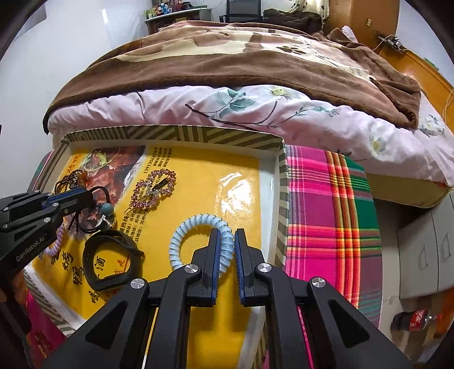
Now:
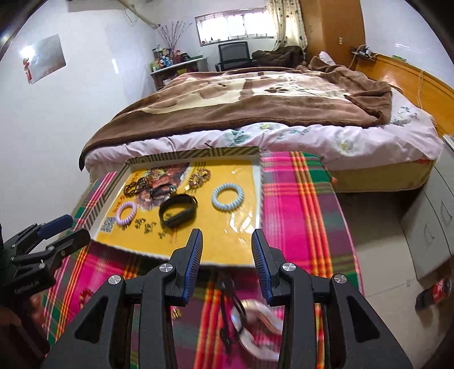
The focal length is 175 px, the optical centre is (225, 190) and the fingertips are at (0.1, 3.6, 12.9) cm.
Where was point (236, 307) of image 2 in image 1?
out of view
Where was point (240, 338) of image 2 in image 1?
out of view
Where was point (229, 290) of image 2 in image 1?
out of view
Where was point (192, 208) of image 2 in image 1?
[134, 265]
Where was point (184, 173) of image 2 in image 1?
[133, 169]
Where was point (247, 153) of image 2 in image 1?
[251, 146]
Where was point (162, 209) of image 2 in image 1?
[89, 248]
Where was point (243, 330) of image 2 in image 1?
out of view
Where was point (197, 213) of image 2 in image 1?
[143, 272]
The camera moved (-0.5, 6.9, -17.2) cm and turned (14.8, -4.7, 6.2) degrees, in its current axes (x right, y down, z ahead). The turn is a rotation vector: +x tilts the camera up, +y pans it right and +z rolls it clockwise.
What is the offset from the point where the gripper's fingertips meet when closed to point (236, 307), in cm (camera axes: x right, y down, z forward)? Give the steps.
In image 1: out of view, so can't triangulate
Estimated depth ≈ 14.8 cm
Right of the camera ≈ 1.1 cm
Down from the camera ≈ 11.9 cm
From the fingertips = (right, down, depth) - fingertips = (1.1, 11.9, 14.8) - (0.1, 3.6, 12.9) = (1.0, 8.3, 1.9) cm
Is that point where the fingertips would close? no
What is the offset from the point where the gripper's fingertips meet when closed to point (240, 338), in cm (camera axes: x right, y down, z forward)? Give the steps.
In image 1: out of view, so can't triangulate
Estimated depth ≈ 11.9 cm
Right of the camera ≈ 1.4 cm
Down from the camera ≈ 13.9 cm
From the fingertips = (right, down, depth) - fingertips = (1.4, 13.9, 11.9) - (0.1, 3.6, 12.9) = (1.3, 10.3, -1.0) cm
Is that point where the fingertips would close? no
